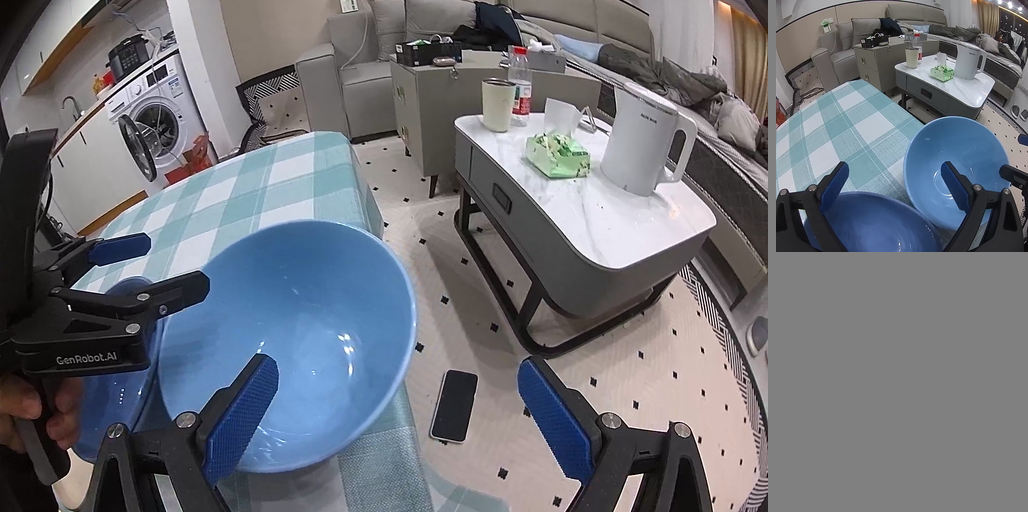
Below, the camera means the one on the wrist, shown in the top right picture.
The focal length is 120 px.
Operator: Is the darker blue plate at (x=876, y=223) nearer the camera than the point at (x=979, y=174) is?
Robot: Yes
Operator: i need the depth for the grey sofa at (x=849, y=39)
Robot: Somewhere near 120.1 centimeters.
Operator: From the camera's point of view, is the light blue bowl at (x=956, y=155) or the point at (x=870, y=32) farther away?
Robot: The point at (x=870, y=32) is the farther one.
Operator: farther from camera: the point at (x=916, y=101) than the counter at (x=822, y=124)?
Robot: Yes
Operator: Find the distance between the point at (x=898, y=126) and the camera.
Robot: 28.6 centimeters from the camera.
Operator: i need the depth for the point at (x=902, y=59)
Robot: Roughly 81.7 centimeters from the viewpoint.
